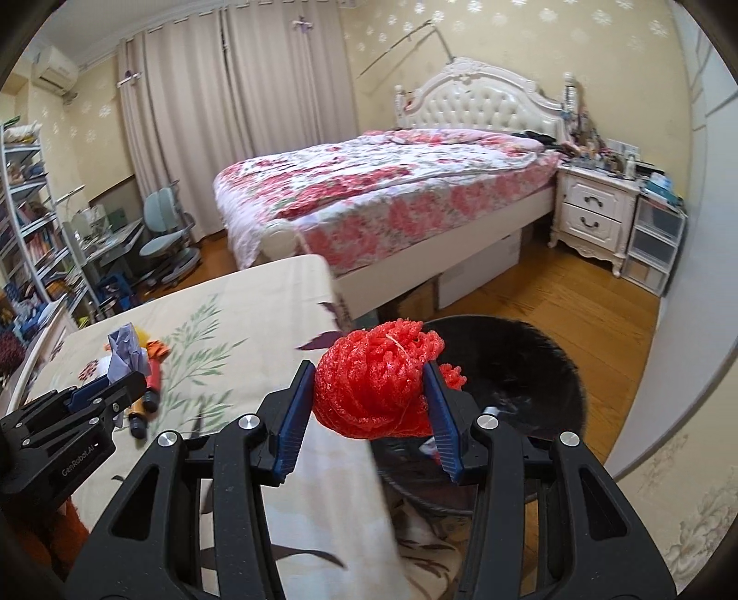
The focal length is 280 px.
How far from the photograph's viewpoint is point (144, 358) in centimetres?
15.0

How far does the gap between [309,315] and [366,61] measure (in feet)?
11.47

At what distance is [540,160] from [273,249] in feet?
4.68

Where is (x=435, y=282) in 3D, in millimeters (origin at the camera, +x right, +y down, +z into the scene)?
(268, -64, 1156)

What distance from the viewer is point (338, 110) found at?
273.4cm

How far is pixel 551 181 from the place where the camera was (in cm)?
132.1

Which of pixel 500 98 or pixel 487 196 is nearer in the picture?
pixel 487 196

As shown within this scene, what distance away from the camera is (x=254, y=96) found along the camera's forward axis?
217.2 cm

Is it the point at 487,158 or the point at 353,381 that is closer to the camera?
the point at 353,381

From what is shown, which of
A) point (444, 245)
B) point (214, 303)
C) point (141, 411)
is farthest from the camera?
point (444, 245)

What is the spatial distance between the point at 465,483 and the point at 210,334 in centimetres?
35.2

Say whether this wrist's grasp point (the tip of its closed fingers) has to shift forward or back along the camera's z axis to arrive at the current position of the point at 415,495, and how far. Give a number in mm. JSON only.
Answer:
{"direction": "forward", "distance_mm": 82}

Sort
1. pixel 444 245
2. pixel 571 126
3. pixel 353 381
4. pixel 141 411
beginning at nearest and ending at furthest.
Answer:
pixel 353 381 < pixel 141 411 < pixel 444 245 < pixel 571 126

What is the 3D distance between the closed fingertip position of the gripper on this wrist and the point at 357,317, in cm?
81.6

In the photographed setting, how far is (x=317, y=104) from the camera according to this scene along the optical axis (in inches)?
101.40

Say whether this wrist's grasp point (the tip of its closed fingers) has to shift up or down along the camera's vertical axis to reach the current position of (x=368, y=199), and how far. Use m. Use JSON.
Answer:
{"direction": "up", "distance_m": 0.316}

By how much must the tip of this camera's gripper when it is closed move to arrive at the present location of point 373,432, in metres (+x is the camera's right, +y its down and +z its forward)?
(0.000, 0.019, -0.021)

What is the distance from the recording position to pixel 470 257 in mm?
1158

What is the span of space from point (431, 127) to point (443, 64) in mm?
671

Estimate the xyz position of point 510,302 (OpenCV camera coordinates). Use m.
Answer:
(0.665, 0.018, 1.240)

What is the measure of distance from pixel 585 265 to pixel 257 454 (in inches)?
74.44

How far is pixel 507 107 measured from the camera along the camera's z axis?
161.7 centimetres

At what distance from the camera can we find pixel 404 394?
0.11m

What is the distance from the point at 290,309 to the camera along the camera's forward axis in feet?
1.15

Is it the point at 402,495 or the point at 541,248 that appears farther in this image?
the point at 541,248

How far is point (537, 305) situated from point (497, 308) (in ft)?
0.68

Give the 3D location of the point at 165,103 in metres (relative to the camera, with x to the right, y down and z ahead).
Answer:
(-1.941, -1.846, 1.686)
